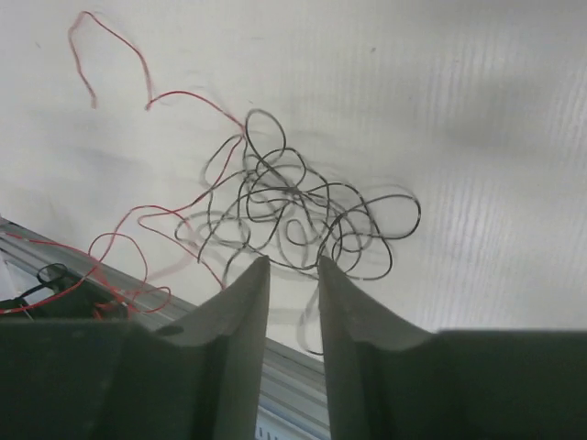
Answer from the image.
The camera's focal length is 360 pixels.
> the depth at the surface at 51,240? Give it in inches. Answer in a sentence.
The camera is separated from the surface at 51,240 by 21.3 inches.
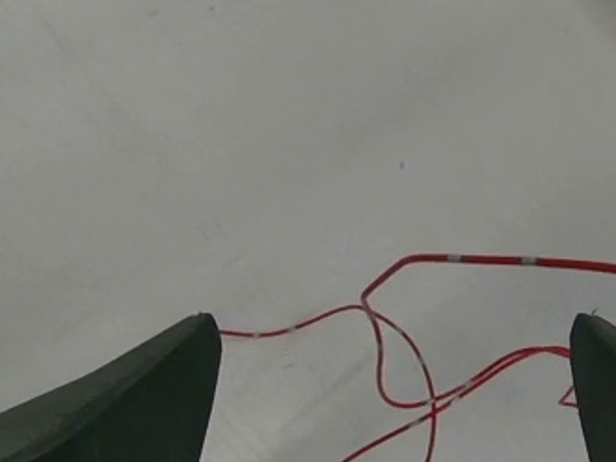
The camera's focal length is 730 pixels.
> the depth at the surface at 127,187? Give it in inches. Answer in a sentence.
The camera is separated from the surface at 127,187 by 10.5 inches.
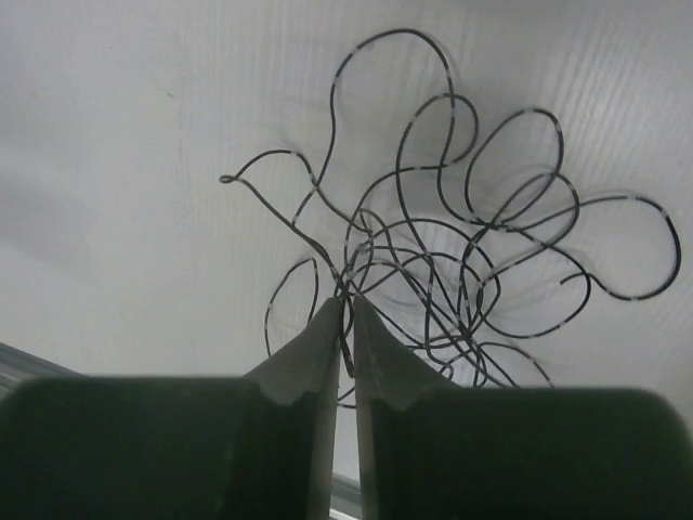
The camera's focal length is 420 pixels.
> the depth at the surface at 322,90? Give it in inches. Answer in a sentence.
The camera is separated from the surface at 322,90 by 6.9 inches.
